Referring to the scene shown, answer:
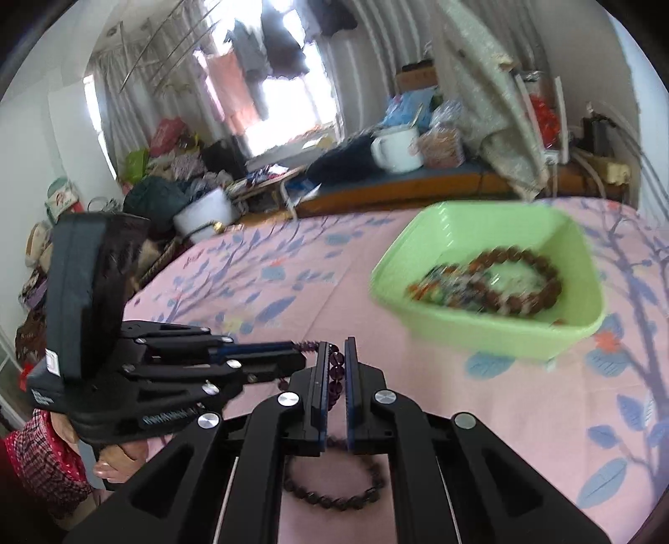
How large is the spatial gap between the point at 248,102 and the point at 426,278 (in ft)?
5.952

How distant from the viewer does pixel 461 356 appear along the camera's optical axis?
0.166 meters

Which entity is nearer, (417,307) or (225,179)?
(417,307)

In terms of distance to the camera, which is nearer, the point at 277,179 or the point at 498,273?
the point at 498,273

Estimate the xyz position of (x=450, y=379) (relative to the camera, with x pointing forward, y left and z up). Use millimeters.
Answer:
(155, -78, -65)

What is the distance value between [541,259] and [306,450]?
24.7 cm

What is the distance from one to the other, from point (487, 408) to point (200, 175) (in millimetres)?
2559

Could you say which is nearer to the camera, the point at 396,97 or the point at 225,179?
the point at 396,97

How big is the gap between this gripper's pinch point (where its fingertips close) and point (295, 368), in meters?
0.042

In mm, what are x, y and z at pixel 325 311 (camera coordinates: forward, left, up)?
(263, 11, -27)

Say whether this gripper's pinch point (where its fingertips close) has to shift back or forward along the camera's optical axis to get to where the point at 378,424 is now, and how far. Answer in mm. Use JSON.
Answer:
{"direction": "back", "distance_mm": 58}

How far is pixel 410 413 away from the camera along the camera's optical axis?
0.069m

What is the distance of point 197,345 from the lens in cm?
14.8

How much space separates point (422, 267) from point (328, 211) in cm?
32.0

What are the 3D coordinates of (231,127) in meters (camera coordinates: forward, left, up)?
(1.470, 0.752, 1.125)

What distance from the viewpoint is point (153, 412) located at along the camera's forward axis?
7.7 cm

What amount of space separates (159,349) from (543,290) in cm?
28.5

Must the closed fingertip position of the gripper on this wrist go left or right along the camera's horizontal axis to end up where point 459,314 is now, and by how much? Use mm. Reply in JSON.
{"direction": "right", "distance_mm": 69}

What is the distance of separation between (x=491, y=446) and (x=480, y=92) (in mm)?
455

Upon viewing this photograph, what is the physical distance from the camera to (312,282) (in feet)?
1.038

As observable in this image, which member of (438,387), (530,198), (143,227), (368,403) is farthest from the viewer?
(530,198)

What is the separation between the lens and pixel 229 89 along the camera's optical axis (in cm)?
127.7

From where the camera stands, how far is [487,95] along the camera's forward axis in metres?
0.266

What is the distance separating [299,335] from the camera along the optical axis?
24.5 centimetres

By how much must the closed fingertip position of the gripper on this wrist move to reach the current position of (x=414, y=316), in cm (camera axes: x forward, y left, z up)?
(3.6, -5.1, 1.5)

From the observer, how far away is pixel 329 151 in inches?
20.66

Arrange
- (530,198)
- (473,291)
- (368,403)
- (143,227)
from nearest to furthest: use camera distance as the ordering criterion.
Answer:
(368,403) → (143,227) → (473,291) → (530,198)
